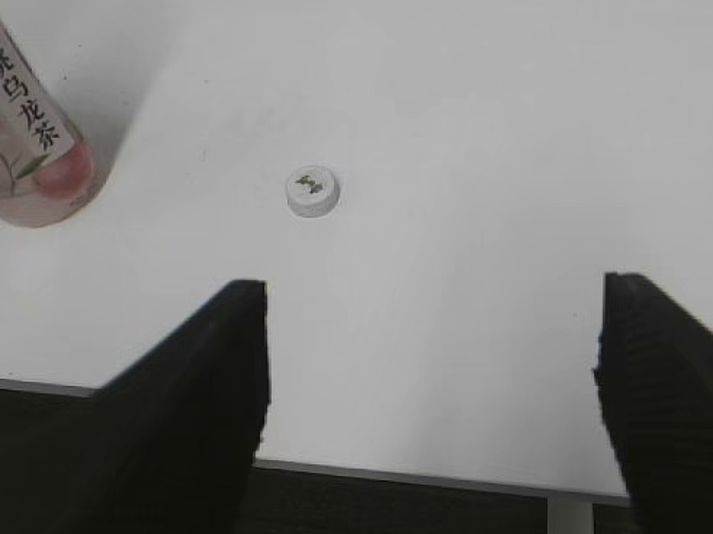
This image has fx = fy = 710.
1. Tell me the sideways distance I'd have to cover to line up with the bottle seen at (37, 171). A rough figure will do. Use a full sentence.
Measured sideways from the fingers, the position of the bottle seen at (37, 171) is 0.21 meters left.
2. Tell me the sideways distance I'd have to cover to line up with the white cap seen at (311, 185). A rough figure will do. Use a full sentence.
Measured sideways from the fingers, the position of the white cap seen at (311, 185) is 0.07 meters left.
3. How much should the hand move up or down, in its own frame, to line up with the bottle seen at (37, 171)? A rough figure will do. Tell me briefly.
It's 0.08 meters down.
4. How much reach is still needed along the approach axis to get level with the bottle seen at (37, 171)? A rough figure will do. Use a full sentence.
The gripper's remaining advance to be level with the bottle seen at (37, 171) is 0.25 meters.
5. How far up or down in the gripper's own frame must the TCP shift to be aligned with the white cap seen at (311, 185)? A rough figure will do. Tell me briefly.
Shift 0.10 meters down.
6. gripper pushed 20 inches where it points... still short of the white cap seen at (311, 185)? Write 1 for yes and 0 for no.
0
